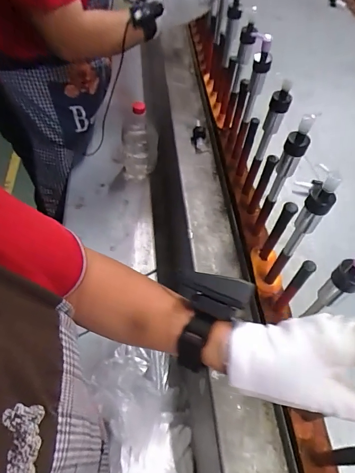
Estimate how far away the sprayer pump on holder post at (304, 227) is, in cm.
47.1
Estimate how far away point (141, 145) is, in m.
0.842
